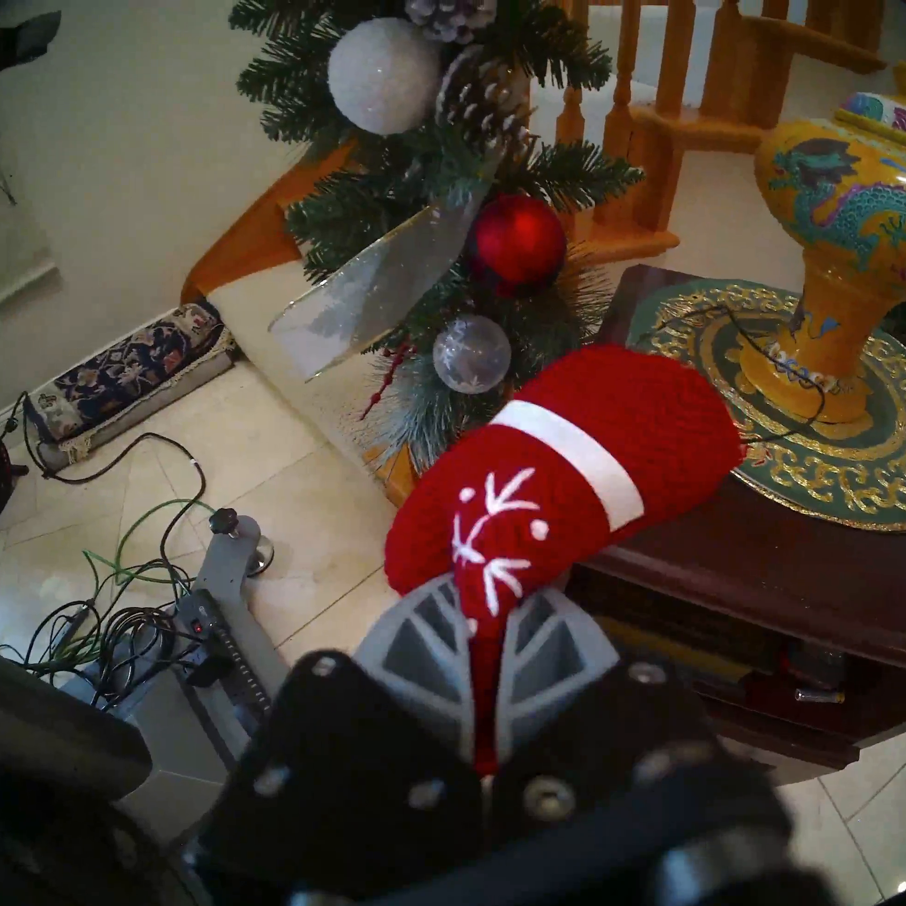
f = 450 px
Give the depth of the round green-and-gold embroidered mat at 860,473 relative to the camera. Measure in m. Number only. 0.232
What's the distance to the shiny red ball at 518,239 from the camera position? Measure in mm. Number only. 324
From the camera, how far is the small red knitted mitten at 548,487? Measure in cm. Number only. 9.3
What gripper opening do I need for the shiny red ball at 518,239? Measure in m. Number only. 0.076
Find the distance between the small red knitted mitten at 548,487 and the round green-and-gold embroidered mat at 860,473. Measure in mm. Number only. 247
